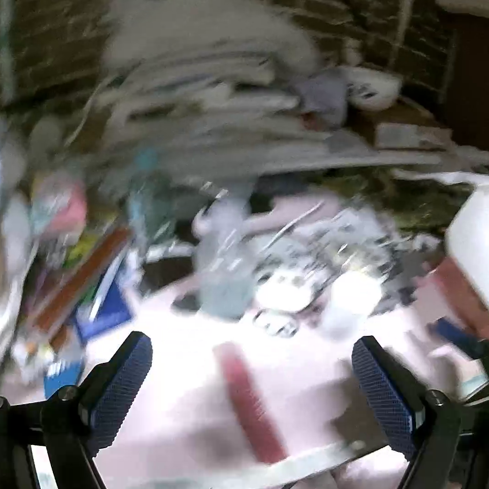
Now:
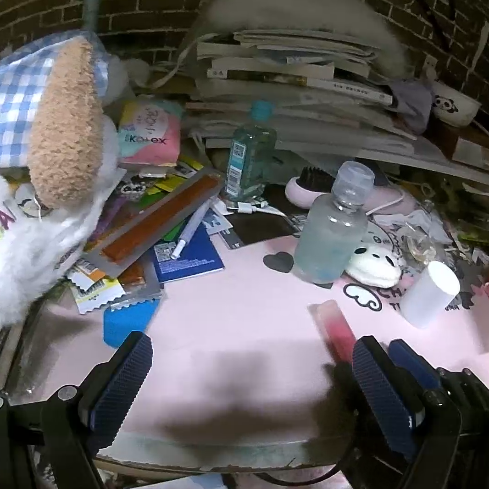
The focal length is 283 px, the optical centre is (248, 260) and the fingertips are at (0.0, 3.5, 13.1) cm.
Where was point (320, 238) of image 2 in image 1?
[211, 280]
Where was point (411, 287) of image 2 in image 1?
[329, 302]
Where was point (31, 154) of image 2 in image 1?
out of view
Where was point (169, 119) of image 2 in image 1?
[72, 185]
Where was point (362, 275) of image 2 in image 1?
[268, 304]
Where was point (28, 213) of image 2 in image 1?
out of view
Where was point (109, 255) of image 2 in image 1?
[39, 325]
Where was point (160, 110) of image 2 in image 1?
[62, 180]
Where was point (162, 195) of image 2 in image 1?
[78, 259]
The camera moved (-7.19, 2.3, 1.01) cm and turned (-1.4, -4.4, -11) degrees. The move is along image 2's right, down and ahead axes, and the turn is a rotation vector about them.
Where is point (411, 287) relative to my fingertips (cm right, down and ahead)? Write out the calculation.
Match in image 1: (329, 302)
Lens distortion: too large to triangulate
Depth by eye ≈ 22.6 cm
Right of the camera ≈ 14.8 cm
Down from the camera ≈ 2.4 cm
From the fingertips = (right, down, depth) - fingertips = (14.8, 2.4, 22.6) - (0.0, 3.5, 13.1) = (14.8, -1.1, 9.5) cm
If I closed now, would that point be between the fingertips? no
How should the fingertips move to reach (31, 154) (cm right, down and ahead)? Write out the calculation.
Match in image 1: out of view, so can't triangulate
Depth by eye ≈ 11.3 cm
Right of the camera ≈ -12.0 cm
Down from the camera ≈ -5.9 cm
From the fingertips = (right, down, depth) - fingertips = (-12.0, -5.9, 11.3) - (0.0, 3.5, 13.1) = (-12.0, -9.4, -1.8) cm
If I closed now, would that point be between the fingertips? no
